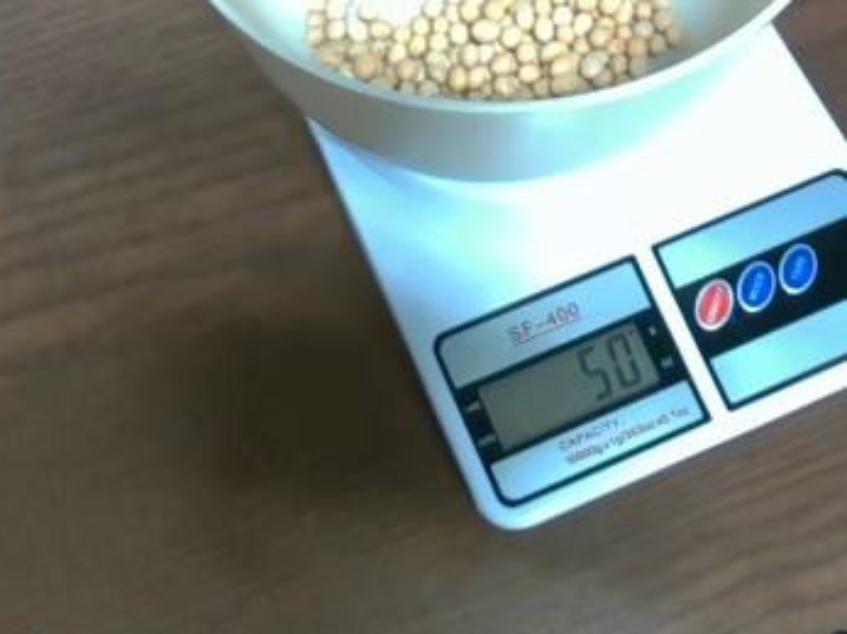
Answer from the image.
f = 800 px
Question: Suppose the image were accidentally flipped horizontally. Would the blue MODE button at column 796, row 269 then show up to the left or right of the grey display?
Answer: left

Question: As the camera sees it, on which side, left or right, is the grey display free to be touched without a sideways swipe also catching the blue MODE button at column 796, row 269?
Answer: left

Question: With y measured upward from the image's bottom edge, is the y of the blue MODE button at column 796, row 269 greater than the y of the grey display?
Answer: yes

